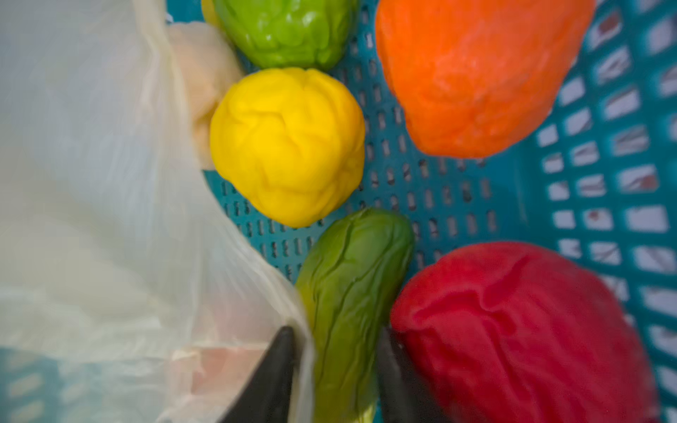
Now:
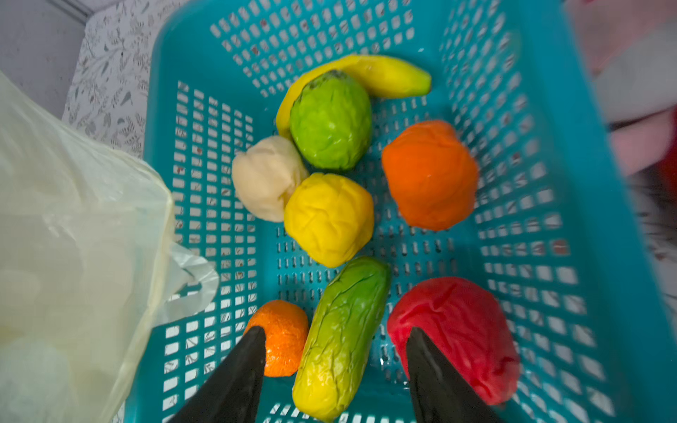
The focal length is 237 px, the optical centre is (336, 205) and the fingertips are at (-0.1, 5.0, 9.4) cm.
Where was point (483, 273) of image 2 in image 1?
[550, 230]
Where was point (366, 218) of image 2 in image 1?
[353, 139]
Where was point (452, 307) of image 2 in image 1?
[530, 307]
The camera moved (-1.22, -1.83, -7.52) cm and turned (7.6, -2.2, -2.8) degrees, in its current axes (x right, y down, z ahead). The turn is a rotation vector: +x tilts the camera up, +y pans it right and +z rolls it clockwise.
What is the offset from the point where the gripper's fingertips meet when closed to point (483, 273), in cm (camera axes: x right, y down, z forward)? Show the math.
Same point in image 1: (550, 230)
Lens distortion: small
Corrected for the turn = (550, 230) rotated by (-7.6, 2.2, 2.8) degrees = (571, 275)
Disparity in x = 571 - 483 = 88 px
Pixels from centre = 571 - 336 = 235 px
Depth = (focal length * move right - pixels from centre * move ahead) / disparity = (237 * (-1.22) - 235 * (-7.52)) / 88 = (-289.14 - (-1767.2)) / 88 = 1478.06 / 88 = 16.8 cm
Right of the camera ~ 10.4 cm
Down from the camera ~ 4.5 cm
Offset = (right, down, depth) - fingertips = (10.4, 4.5, 16.8) - (-0.1, 5.0, 9.4) = (10.5, -0.5, 7.4) cm
If I closed now, would that point be between the fingertips? no
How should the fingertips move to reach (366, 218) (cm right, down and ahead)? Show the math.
Same point in image 1: (353, 139)
Lens distortion: small, but non-square pixels can throw off triangulation
Depth ~ 17.2 cm
Right of the camera ~ 2.1 cm
Down from the camera ~ 0.8 cm
Offset = (right, down, depth) - fingertips = (2.1, 0.8, 17.2) - (-0.1, 5.0, 9.4) = (2.2, -4.2, 7.8) cm
If I closed now, would that point be between the fingertips? no
